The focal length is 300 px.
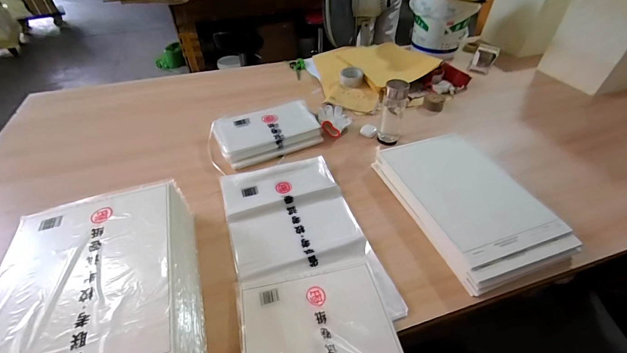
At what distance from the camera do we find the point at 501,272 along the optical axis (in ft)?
1.91

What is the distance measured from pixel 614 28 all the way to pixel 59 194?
1.81m

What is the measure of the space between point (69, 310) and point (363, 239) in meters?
0.52

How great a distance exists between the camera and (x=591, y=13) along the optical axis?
1.01m

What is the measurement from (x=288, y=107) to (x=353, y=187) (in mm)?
359

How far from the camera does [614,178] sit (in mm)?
927

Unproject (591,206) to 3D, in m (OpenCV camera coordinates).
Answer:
(0.947, 0.101, 1.015)

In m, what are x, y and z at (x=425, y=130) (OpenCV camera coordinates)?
(0.405, -0.166, 1.080)

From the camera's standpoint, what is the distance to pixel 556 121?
1.07m

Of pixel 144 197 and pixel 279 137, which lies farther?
pixel 279 137

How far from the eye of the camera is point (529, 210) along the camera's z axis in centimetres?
66.6

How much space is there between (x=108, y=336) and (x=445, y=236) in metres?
0.60

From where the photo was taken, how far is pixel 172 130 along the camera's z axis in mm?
1084

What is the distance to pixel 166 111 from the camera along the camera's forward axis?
108.3 centimetres

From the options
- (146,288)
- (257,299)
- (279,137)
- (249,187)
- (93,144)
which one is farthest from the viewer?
(93,144)

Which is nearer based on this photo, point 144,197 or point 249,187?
point 144,197

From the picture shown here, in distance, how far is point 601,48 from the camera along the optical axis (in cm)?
99.0

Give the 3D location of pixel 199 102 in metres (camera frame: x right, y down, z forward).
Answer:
(-0.426, -0.277, 1.117)

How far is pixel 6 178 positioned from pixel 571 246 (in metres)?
1.40

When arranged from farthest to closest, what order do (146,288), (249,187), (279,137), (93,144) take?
(93,144) → (279,137) → (249,187) → (146,288)

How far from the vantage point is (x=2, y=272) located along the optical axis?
0.49m

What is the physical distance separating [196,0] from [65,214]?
2241 millimetres

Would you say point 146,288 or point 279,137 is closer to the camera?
point 146,288
